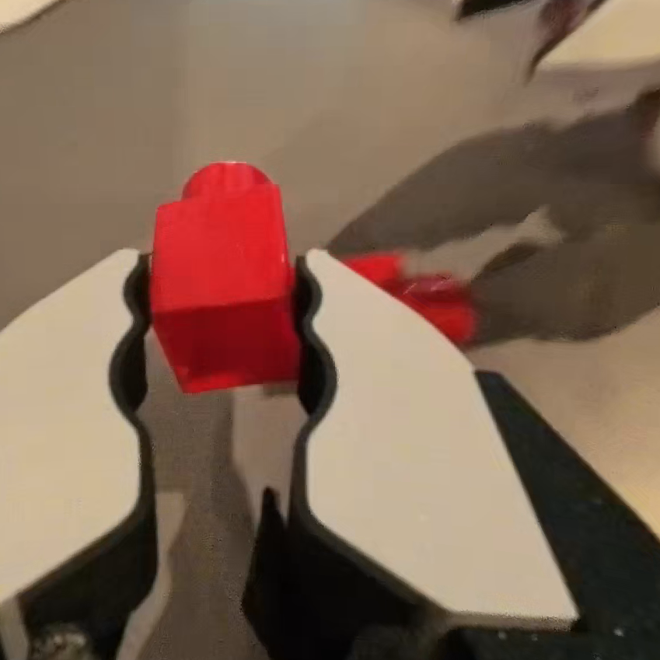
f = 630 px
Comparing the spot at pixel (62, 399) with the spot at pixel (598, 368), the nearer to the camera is the spot at pixel (62, 399).
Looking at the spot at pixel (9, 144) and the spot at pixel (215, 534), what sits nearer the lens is the spot at pixel (215, 534).
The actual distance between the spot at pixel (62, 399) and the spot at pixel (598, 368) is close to 192 millimeters.
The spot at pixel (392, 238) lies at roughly 257 millimeters from the camera.
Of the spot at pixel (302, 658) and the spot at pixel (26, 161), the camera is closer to the spot at pixel (302, 658).
